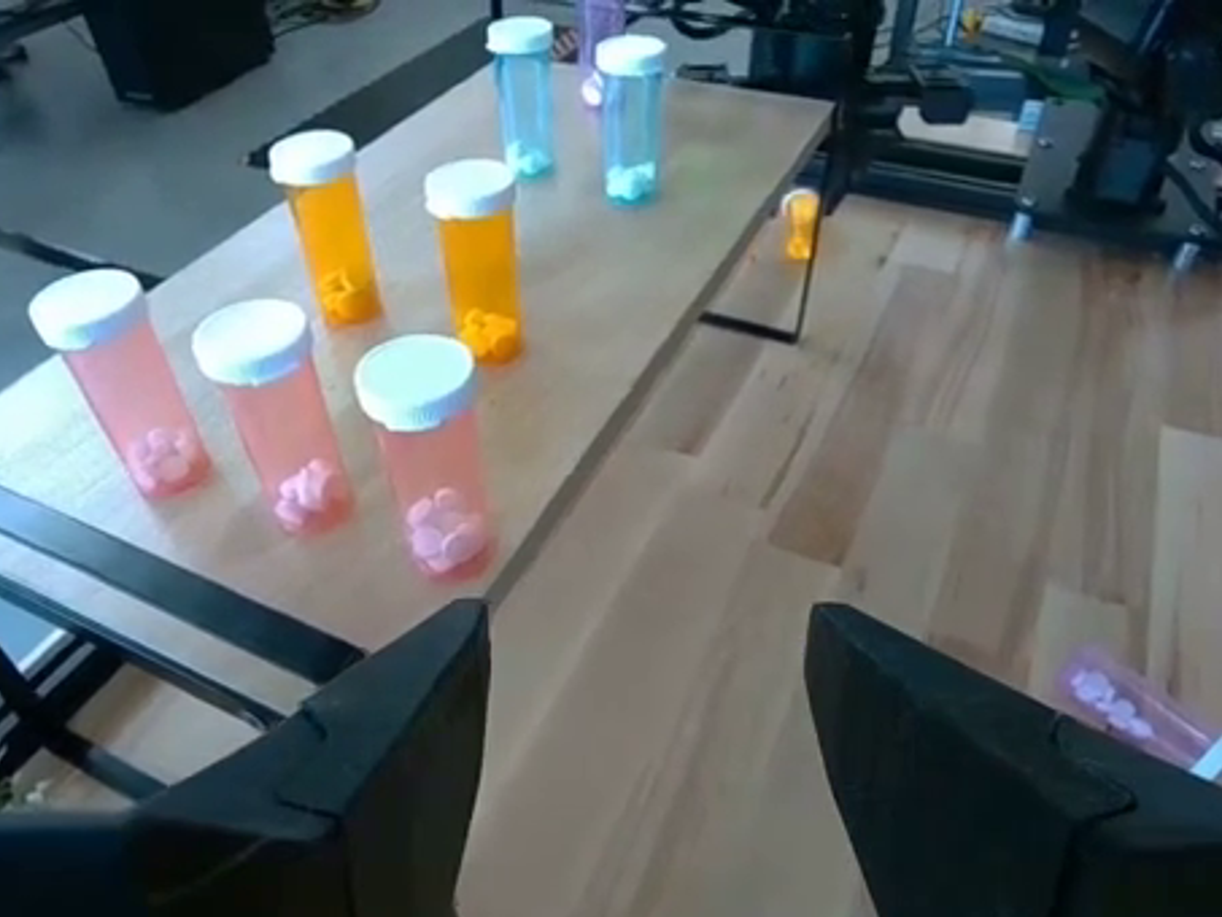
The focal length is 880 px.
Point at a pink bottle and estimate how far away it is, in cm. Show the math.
Position in the image: (90, 308)
Edges: (72, 277), (180, 492)
Apparent span = √((180 − 72)² + (492 − 277)²) = 241 px
True span ≈ 6.5 cm
Depth = focal length × true span / apparent span = 880 × 6.5 / 241 = 23.7 cm
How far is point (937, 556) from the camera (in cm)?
42.0
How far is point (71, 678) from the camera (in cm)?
35.9
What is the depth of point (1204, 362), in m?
0.51
